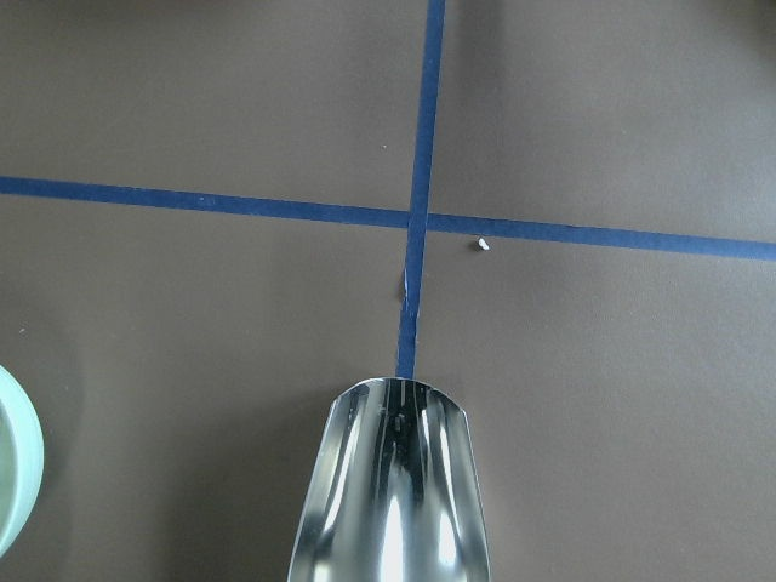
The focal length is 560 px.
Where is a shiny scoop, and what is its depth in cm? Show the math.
Position in the image: (392, 514)
Edges: (312, 480), (477, 480)
Apparent span = 477 - 312 = 165 px
Actual span ≈ 8.6 cm
Depth = focal length · actual span / apparent span = 560 · 8.6 / 165 = 29.2 cm
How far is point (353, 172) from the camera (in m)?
0.322
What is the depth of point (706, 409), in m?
0.315
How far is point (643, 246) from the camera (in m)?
0.321
